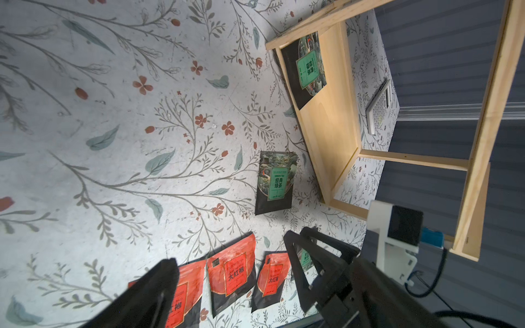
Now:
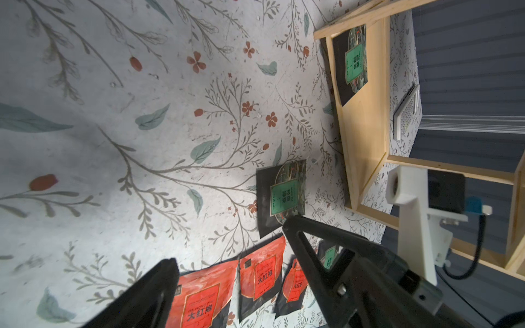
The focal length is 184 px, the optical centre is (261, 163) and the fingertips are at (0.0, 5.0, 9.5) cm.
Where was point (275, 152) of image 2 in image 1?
[235, 158]
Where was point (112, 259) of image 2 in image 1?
[75, 266]
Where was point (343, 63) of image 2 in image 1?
[295, 71]
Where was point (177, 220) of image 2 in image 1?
[138, 228]
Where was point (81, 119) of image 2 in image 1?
[32, 147]
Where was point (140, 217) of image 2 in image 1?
[99, 228]
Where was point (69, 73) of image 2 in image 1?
[17, 108]
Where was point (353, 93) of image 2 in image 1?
[311, 96]
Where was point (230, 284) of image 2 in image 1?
[199, 282]
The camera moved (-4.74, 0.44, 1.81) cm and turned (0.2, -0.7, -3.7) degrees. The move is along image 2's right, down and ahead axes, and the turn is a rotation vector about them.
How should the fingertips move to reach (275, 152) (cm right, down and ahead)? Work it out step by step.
Same point in image 1: (235, 158)
Lens distortion: small
Without the rotation = (235, 158) rotated by (-0.2, 0.7, 3.7) degrees = (238, 157)
Shift in x = 238 − 275 = -37 px
Pixels from centre = 238 − 261 = -23 px
Depth = (focal length × move right − pixels from centre × move ahead) ÷ shift = (184 × (-4.74) − (-23) × 1.81) ÷ (-37) = (-872.16 − (-41.63)) ÷ (-37) = -830.53 ÷ (-37) = 22.4 cm
Right of the camera = (x − centre x) × depth ÷ focal length = (275 − 261) × 22.4 ÷ 184 = 1.7 cm
Down from the camera = (y − centre y) × depth ÷ focal length = (152 − 163) × 22.4 ÷ 184 = -1.3 cm
Offset = (right, down, depth) − fingertips = (1.7, -1.3, 22.4) − (0.0, 5.0, 9.5) = (1.7, -6.3, 12.9) cm
Between the fingers? no
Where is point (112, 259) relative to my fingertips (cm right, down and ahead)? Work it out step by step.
Same point in image 1: (75, 266)
Lens distortion: small
Without the rotation = (75, 266) rotated by (-0.2, 0.7, 3.7) degrees = (73, 254)
Shift in x = 73 − 112 = -39 px
Pixels from centre = 73 − 261 = -188 px
Depth = (focal length × move right − pixels from centre × move ahead) ÷ shift = (184 × (-4.74) − (-188) × 1.81) ÷ (-39) = (-872.16 − (-340.28)) ÷ (-39) = -531.88 ÷ (-39) = 13.6 cm
Right of the camera ≈ -11.0 cm
Down from the camera ≈ 6.6 cm
Offset = (right, down, depth) − fingertips = (-11.0, 6.6, 13.6) − (0.0, 5.0, 9.5) = (-11.0, 1.6, 4.1) cm
Between the fingers? no
